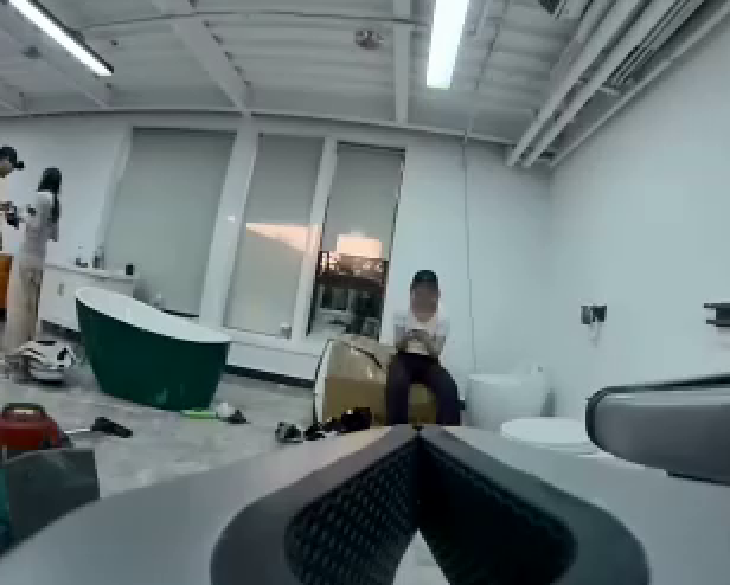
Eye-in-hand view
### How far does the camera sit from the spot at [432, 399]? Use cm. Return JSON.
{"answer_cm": 217}

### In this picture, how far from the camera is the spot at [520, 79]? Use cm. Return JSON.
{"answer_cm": 245}

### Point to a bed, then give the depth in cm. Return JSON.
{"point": null, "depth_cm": null}

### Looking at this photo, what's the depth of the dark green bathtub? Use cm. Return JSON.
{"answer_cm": 226}

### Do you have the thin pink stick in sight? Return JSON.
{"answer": false}

